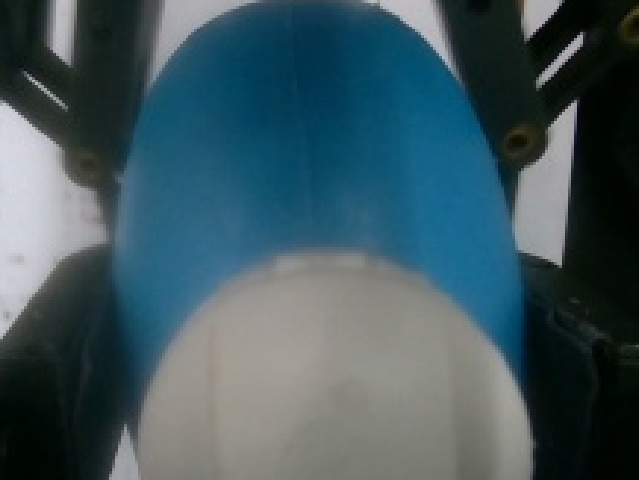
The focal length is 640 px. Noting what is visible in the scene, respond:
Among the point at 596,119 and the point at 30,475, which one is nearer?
the point at 30,475

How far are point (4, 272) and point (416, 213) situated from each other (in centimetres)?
31.9

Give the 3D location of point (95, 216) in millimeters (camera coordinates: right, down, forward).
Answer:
(-121, -13, 334)

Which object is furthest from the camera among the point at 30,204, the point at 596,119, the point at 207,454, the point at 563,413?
the point at 596,119

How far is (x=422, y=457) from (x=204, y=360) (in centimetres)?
2.2

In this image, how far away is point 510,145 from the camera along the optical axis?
3.78 inches

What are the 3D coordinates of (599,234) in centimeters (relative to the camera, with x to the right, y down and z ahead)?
(18.5, -0.3, 45.4)

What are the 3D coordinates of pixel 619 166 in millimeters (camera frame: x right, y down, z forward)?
(197, -48, 453)

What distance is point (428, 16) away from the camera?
0.335 metres

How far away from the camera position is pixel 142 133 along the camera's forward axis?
8.6 centimetres

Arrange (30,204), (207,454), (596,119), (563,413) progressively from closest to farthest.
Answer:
(207,454) < (563,413) < (30,204) < (596,119)

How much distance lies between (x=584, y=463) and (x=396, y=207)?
0.037m

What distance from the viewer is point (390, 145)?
76 mm

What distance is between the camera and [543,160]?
33.9 centimetres

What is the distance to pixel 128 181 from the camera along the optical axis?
0.284 feet

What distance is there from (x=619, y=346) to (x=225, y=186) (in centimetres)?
4.8

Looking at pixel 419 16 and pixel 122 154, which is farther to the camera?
pixel 419 16

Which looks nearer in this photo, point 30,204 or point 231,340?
point 231,340

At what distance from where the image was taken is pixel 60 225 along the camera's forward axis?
0.334 meters

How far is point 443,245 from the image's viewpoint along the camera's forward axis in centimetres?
7.6

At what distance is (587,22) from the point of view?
0.278 feet

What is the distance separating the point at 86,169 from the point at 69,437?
0.145 feet

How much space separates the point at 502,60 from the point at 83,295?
62 millimetres
